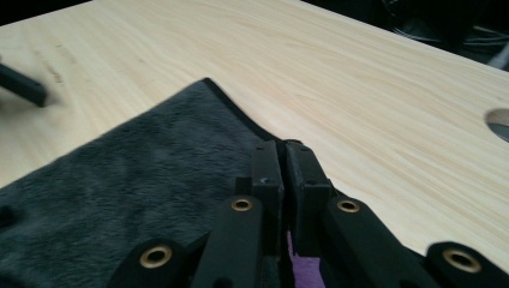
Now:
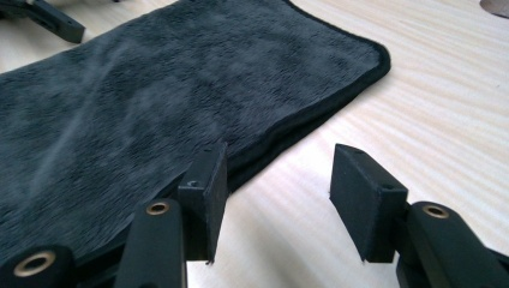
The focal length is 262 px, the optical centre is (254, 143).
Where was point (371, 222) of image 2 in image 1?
on the gripper
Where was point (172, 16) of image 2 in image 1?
[100, 158]
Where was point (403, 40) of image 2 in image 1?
[404, 187]
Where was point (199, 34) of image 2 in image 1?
[134, 189]
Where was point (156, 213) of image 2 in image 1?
on the gripper
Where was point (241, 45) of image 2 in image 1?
[190, 211]
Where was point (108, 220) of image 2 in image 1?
out of view
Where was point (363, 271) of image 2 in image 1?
out of view
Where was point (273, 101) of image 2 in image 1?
out of view
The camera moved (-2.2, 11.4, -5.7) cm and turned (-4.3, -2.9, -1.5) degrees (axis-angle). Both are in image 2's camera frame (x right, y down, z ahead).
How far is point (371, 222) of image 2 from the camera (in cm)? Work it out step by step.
Match in image 1: it moves with the camera, so can't triangulate
Depth by eye ≈ 7.2 cm
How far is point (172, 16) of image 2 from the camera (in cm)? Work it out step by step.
Match in image 1: (100, 158)
Lens distortion: small
Corrected for the turn = (100, 158) rotated by (4.3, 2.9, 1.5) degrees = (117, 134)
Disparity in y = 134 - 16 = 118 px
Pixels from centre = 134 - 143 = -9 px
Depth = (focal length × move down - pixels from centre × move ahead) / disparity = (262 × 11.4 - (-9) × (-5.7)) / 118 = (2986.8 - 51.3) / 118 = 2935.5 / 118 = 24.9 cm
